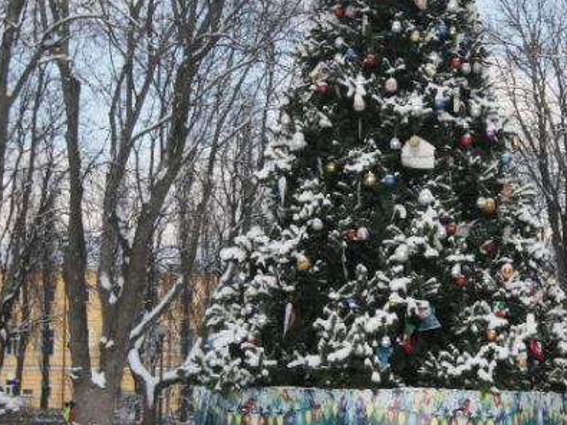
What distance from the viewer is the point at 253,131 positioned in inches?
1652

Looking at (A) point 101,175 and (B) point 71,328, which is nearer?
(B) point 71,328

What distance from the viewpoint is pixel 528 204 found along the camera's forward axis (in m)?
16.4

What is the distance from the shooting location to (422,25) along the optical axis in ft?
53.4

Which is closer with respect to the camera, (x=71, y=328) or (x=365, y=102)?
(x=365, y=102)

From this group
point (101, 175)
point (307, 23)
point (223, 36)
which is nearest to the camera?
point (307, 23)

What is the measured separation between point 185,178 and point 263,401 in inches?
1014

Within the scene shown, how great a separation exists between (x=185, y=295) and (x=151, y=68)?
16.9m

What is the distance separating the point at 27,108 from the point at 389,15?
79.8 feet

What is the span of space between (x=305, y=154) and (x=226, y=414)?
3069 mm

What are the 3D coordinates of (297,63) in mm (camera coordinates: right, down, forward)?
(175, -1790, 16986)

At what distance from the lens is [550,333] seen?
16281 mm

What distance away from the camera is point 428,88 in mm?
15943

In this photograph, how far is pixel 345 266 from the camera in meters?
15.5

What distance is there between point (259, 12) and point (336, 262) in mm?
16942

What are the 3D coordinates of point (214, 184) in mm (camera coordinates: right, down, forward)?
(-1951, -818, 41088)

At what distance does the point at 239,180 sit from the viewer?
139 ft

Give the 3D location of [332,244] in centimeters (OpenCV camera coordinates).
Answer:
(54, 35, 1554)

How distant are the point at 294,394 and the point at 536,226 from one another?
12.2ft

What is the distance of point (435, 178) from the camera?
15616 millimetres

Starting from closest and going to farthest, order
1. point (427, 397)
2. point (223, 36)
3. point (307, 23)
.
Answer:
point (427, 397) → point (307, 23) → point (223, 36)

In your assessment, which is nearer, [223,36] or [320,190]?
[320,190]

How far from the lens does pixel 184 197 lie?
42.1 metres
